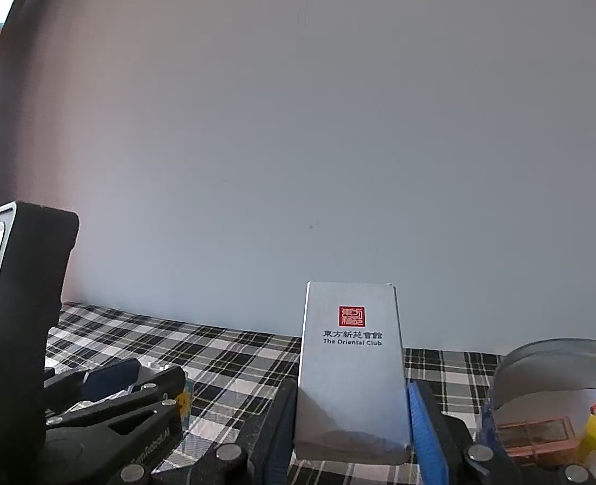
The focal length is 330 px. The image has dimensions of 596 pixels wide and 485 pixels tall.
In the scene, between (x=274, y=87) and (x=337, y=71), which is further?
(x=274, y=87)

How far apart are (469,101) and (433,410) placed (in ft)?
1.09

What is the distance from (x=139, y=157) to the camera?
0.46 metres

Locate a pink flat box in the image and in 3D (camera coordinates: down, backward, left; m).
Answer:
(536, 433), at (0.117, -0.144, -0.151)

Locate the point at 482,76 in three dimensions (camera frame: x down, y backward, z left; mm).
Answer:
(-194, -293, -189)

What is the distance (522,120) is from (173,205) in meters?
0.45

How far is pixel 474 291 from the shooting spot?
33.2cm

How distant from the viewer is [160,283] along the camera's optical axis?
0.47 m

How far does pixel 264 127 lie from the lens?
388 mm

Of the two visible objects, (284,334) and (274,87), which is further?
(284,334)

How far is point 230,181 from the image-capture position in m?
0.41

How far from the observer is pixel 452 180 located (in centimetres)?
32.5

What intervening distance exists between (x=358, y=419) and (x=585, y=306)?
1.235 ft

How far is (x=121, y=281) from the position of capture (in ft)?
1.65

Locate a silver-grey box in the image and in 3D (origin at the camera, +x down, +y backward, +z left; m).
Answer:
(350, 369), at (0.045, -0.112, -0.018)

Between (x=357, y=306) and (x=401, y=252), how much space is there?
0.779ft

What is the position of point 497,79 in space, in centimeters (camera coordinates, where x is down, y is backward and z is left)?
(-19.3, -28.7, -20.5)

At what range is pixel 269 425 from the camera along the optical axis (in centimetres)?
8.2
